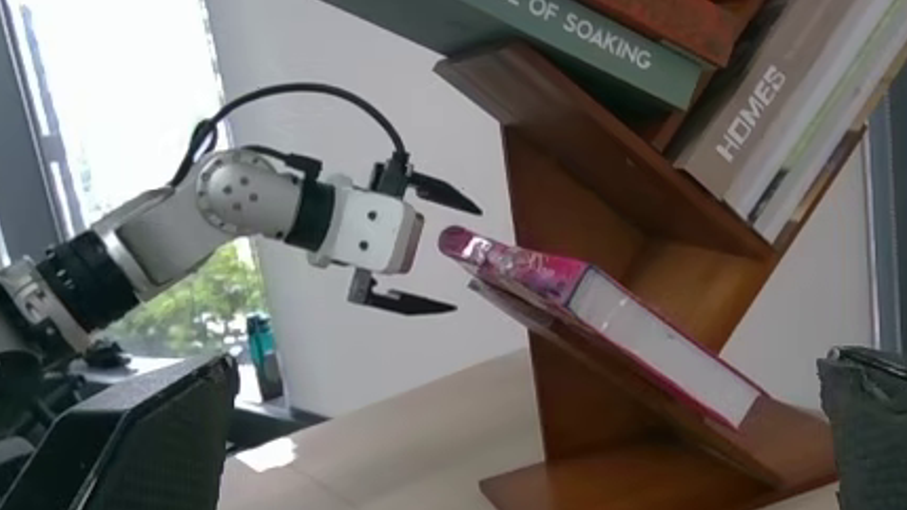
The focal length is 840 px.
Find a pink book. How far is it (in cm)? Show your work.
Pixel: (562, 285)
Opposite edges: (591, 336), (622, 285)
Apparent span = √((622 - 591)² + (336 - 285)²) = 60 px
Actual span ≈ 2.7 cm
Distance from the camera = focal length · actual span / apparent span = 840 · 2.7 / 60 = 37.8 cm
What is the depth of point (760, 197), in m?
0.500
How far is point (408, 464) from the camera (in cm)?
72.4
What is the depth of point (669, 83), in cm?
45.2
